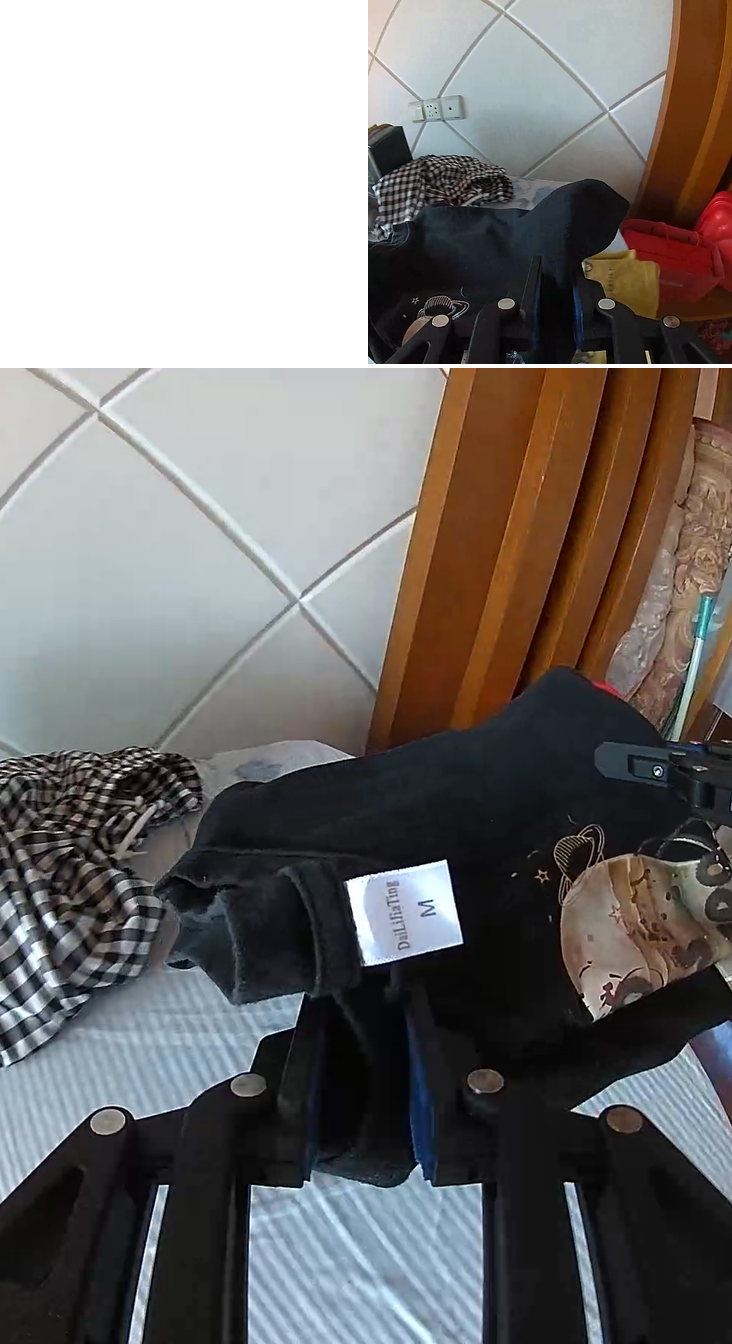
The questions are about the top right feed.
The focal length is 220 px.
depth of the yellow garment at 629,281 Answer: About 28.9 cm.
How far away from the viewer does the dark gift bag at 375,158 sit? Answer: Around 35.7 cm.
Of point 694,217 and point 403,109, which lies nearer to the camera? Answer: Point 694,217.
